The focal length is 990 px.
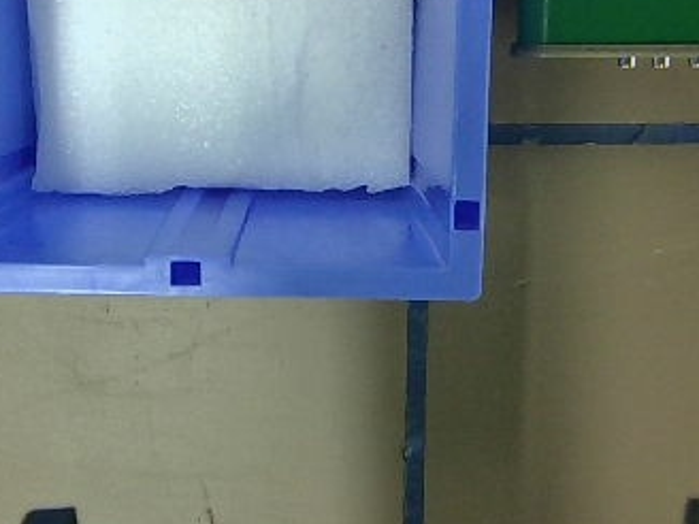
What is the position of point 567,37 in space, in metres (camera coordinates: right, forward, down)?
(0.085, 0.385, -0.088)

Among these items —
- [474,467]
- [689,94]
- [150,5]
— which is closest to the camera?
[150,5]

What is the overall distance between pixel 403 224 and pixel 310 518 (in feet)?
0.603

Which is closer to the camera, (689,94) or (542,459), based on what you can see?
(689,94)

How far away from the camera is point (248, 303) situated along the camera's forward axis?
0.481 m

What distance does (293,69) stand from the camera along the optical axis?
423 millimetres

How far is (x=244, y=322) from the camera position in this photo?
0.483 m

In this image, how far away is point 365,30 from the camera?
0.421m

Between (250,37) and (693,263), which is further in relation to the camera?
(693,263)

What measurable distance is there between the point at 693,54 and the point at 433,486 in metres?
0.244

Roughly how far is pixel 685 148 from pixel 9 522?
379mm

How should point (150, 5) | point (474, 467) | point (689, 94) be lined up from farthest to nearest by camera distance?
point (474, 467) > point (689, 94) > point (150, 5)

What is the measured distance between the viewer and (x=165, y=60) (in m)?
0.418

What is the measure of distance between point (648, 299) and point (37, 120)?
300mm

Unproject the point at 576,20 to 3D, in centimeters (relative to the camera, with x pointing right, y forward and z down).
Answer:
(8.8, 38.3, -9.4)

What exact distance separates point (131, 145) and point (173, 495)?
184mm

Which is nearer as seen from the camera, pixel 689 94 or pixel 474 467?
pixel 689 94

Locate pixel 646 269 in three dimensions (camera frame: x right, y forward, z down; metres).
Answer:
(0.143, 0.487, 0.003)

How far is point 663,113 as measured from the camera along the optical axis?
1.539 ft

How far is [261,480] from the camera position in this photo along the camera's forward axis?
503 mm

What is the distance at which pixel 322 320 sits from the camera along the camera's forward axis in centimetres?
48.5

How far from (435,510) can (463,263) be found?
0.701ft

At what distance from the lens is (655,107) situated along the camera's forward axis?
468mm
